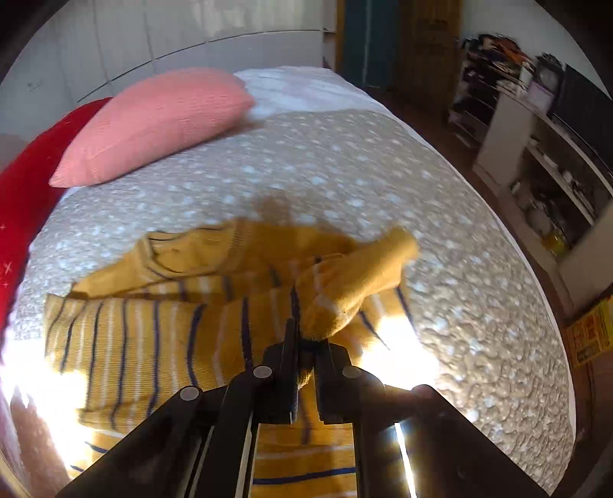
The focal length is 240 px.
What is the distance between the camera and the point at 113,345 in millimetres?
Answer:
150
So how far is the point at 471,164 from the sweater at 161,330 in millimetres?
Answer:
1942
Now find how far the point at 305,182 is from the point at 413,375. [millimetres]
Answer:
252
In this image, which is closer: the sweater at 161,330 or the point at 242,426?
Answer:
point at 242,426
Give me the range from the camera to the point at 413,375. [millimetres]
Answer:
162
the depth at the point at 471,164 in millimetres?
Answer:
1296
